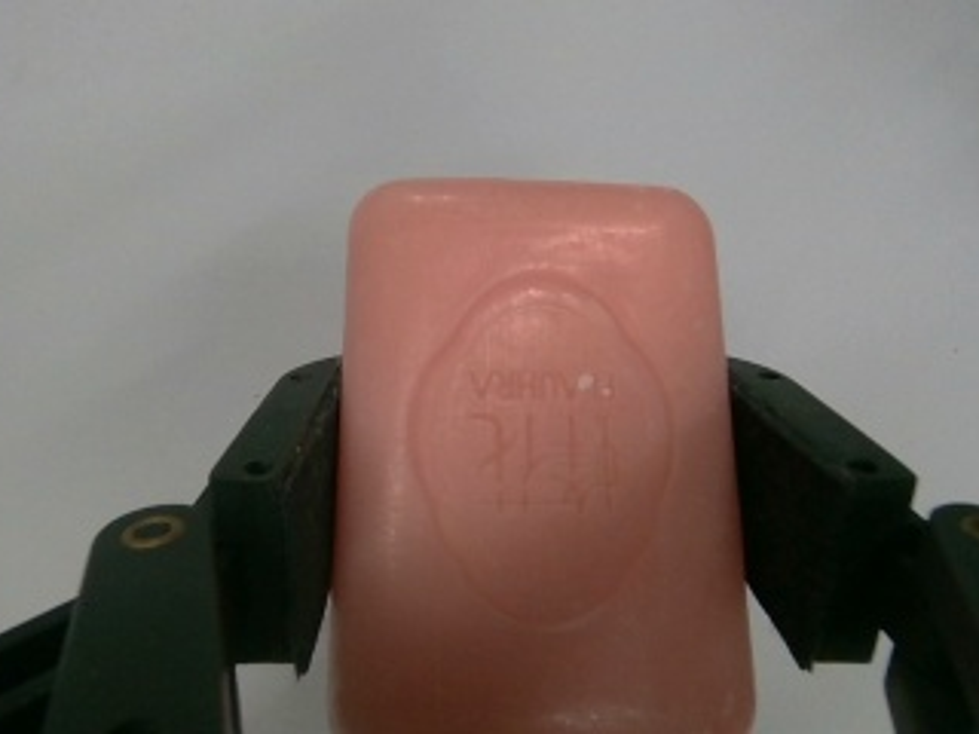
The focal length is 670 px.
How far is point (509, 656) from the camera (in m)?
0.07
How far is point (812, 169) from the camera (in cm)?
17.8
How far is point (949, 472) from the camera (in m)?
0.16
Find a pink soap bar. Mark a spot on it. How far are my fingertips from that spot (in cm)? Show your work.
Where the fingertips would meet: at (512, 411), depth ≈ 11.4 cm
Pink soap bar: at (539, 567), depth ≈ 7.3 cm
Ahead = object depth - fingertip depth = 7.3 - 11.4 = -4.1 cm
Right of the fingertips ≈ 0.0 cm
Down from the fingertips ≈ 1.4 cm
Total distance = sqrt(ahead^2 + right^2 + down^2) = sqrt((-4.1)^2 + 0.0^2 + 1.4^2) = 4.3 cm
